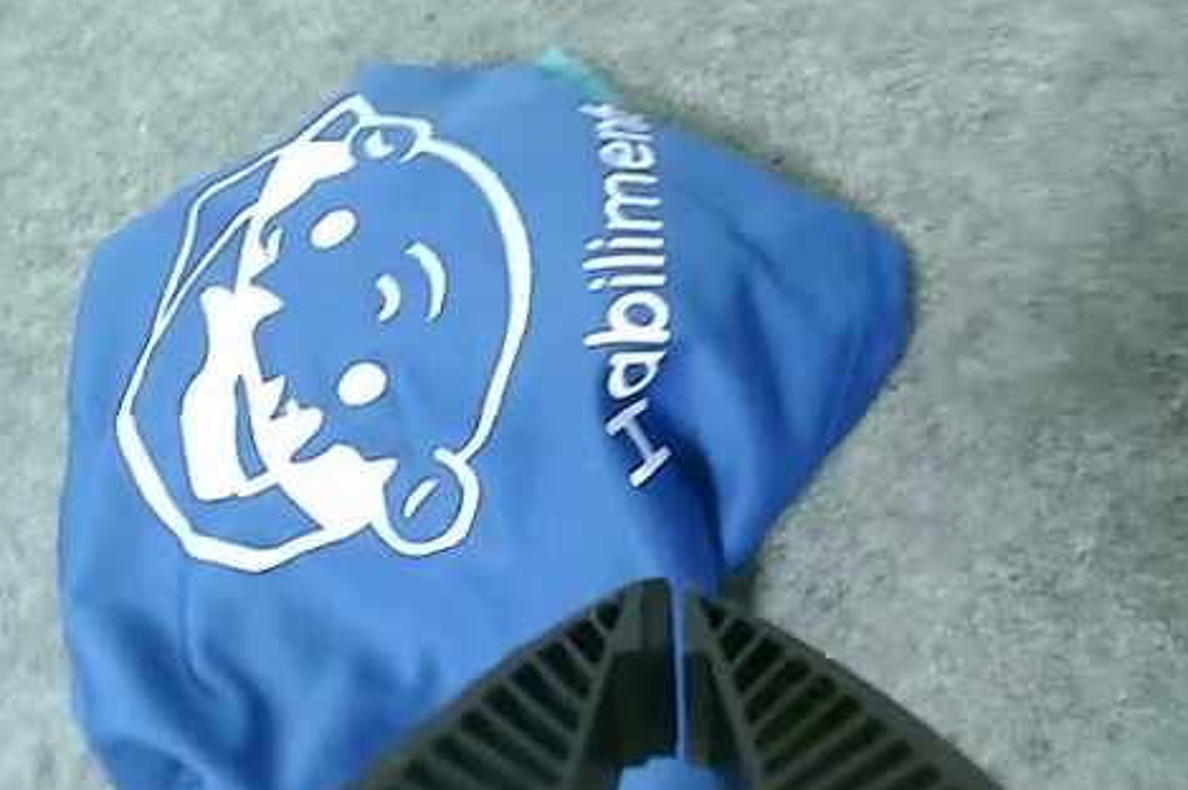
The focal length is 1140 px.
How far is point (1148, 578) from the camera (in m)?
0.294
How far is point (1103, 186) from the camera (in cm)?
32.0
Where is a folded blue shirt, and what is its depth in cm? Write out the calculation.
Position in the image: (442, 439)
Endpoints: (64, 613), (793, 182)
Span in the image = √((793 - 64)² + (613 - 182)²) = 847 px
True span ≈ 22.6 cm
Distance = focal length × true span / span in the image = 1140 × 22.6 / 847 = 30.4 cm
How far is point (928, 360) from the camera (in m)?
0.322
